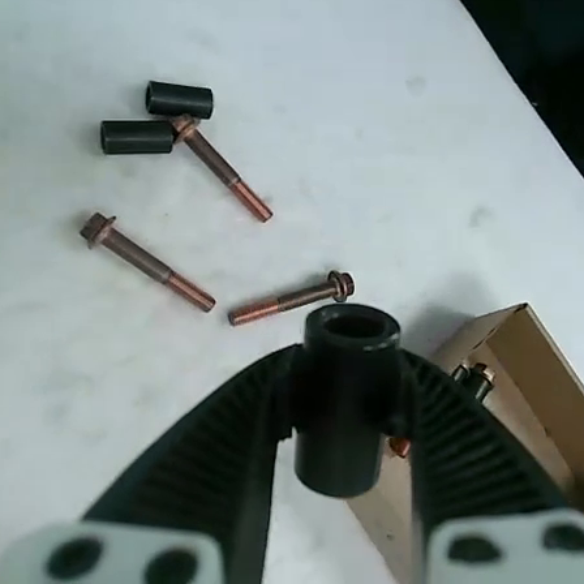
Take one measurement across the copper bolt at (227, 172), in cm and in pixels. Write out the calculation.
Actual span ≈ 7.4 cm
Endpoints: (173, 118), (271, 216)
Span in pixels = √((271 - 173)² + (216 - 118)²) = 139 px
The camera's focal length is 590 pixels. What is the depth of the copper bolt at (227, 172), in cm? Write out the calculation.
Distance = focal length × actual span / span in pixels = 590 × 7.4 / 139 = 31.4 cm
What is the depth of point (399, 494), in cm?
30.5
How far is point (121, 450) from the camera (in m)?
0.280
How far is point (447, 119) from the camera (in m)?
0.432
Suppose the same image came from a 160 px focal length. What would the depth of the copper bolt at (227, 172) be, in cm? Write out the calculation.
Distance = focal length × actual span / span in pixels = 160 × 7.4 / 139 = 8.5 cm
